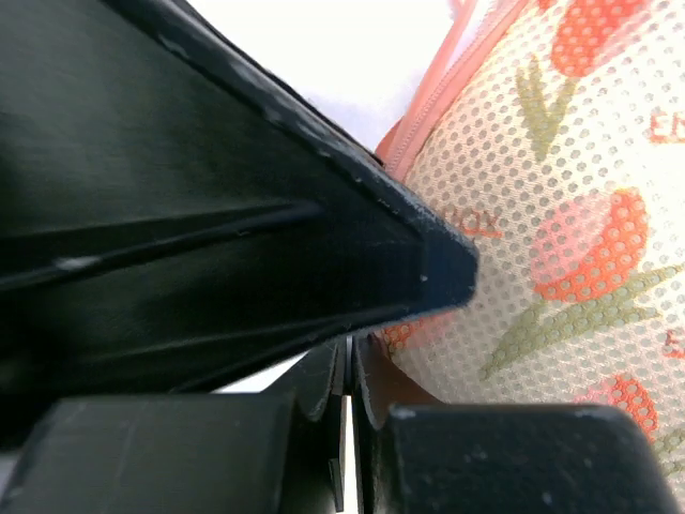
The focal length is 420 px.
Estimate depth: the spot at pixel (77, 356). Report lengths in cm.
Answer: 6.0
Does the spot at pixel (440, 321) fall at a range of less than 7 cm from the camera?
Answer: no
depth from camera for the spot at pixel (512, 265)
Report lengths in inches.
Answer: 3.9
